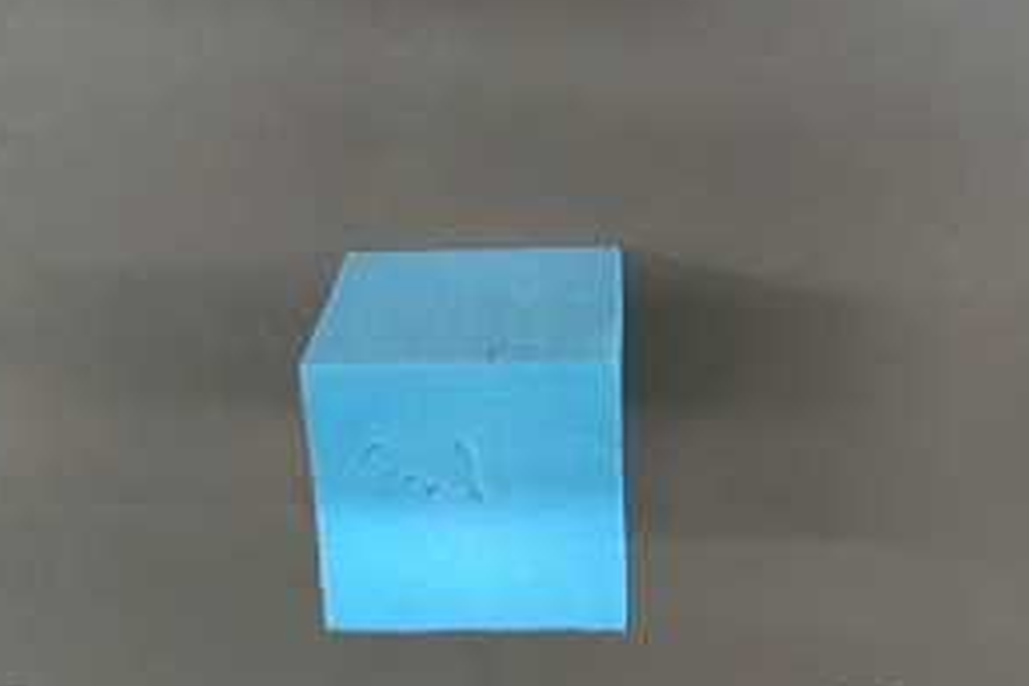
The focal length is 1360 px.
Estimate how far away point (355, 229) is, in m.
0.303
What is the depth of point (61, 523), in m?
0.334
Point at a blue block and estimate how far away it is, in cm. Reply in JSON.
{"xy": [477, 442], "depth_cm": 24.3}
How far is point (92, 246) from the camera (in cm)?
30.8
